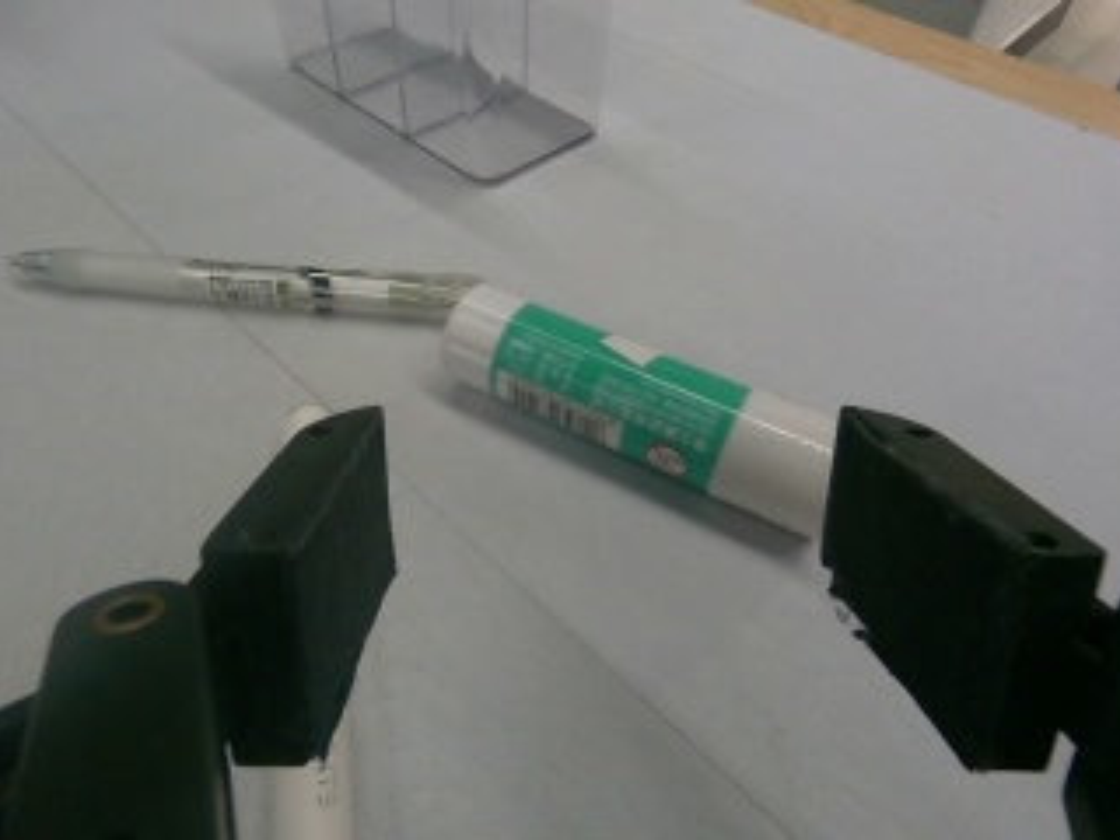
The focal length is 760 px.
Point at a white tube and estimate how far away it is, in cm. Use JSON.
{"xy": [309, 789], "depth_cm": 13.2}
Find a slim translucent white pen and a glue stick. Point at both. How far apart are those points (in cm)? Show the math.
Slim translucent white pen: at (313, 288), depth ≈ 20.8 cm
Glue stick: at (715, 432), depth ≈ 16.2 cm
Difference in the image plane ≈ 10.7 cm
Depth difference = 20.8 - 16.2 = 4.6 cm
Distance = √(difference in the image plane² + depth difference²) = √(10.7² + 4.6²) = 11.6 cm
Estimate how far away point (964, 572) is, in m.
0.074
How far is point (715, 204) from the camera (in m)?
0.255
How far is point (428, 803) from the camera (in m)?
0.133
